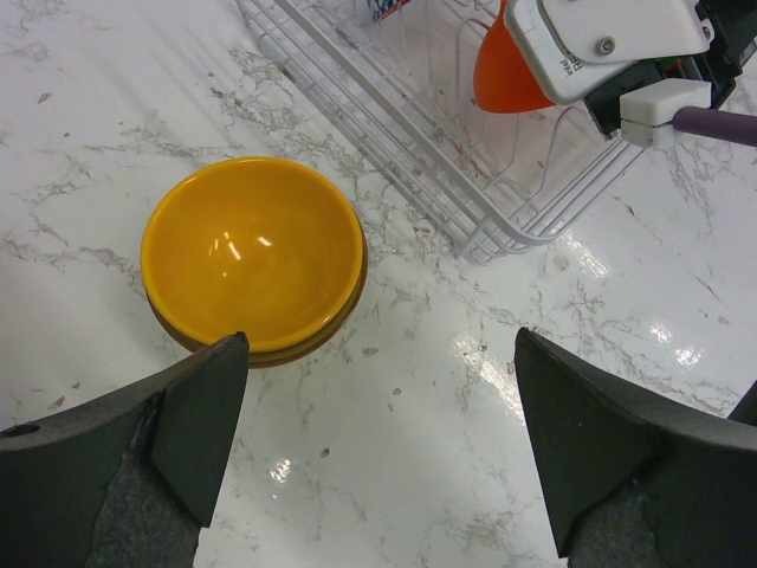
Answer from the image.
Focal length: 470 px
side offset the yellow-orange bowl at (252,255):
3.0 inches to the left.
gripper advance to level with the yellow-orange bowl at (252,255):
4.1 inches.
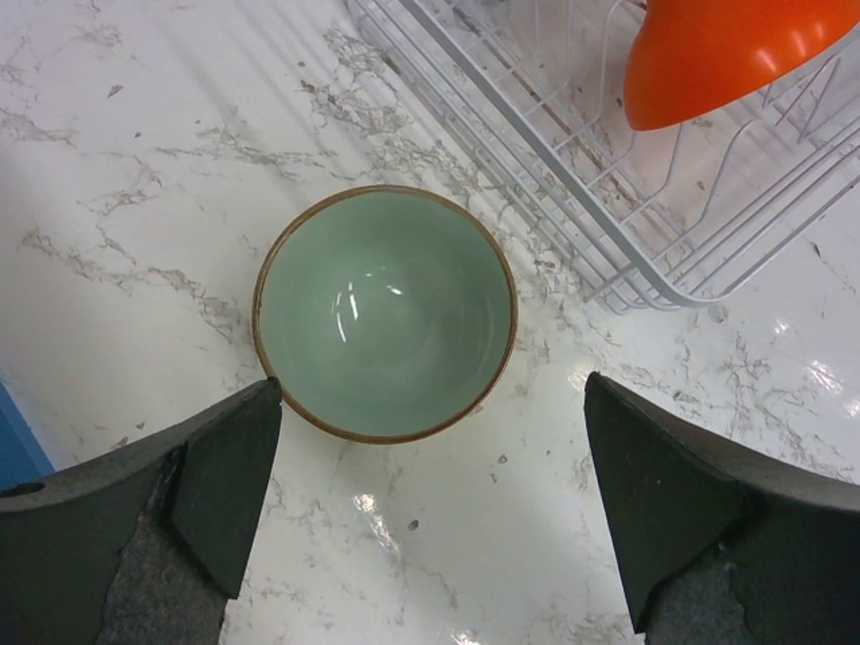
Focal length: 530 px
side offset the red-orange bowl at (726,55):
5.2 inches to the right.
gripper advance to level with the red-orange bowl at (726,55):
6.4 inches.
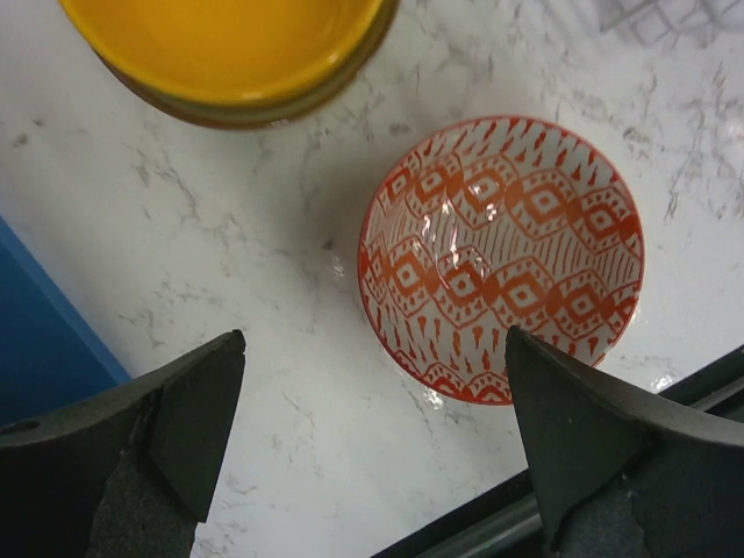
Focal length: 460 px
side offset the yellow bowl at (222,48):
2.2 inches to the left.
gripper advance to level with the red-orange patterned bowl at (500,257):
2.9 inches.
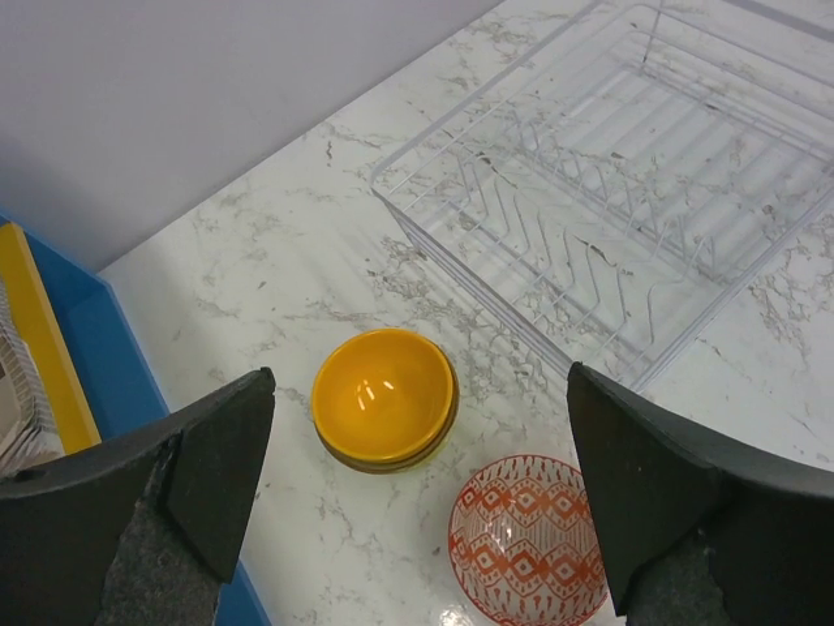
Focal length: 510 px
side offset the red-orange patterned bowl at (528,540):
3.3 inches to the right.
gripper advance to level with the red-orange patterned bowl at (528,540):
1.4 inches.
